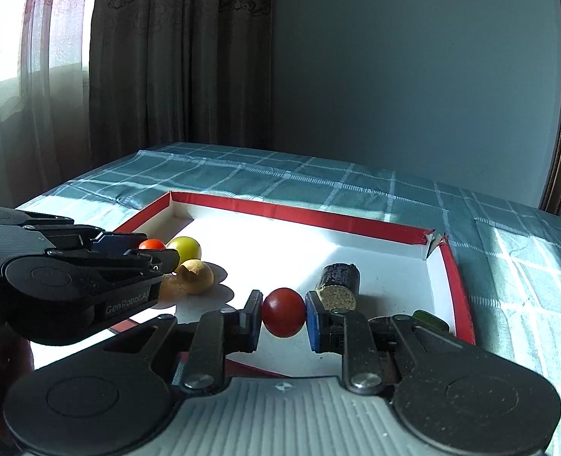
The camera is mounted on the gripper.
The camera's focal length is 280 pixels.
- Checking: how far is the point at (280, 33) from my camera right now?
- 1.113 meters
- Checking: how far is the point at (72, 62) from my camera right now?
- 0.611 meters
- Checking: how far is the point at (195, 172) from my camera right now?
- 0.507 meters
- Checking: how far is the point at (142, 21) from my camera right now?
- 0.680 meters
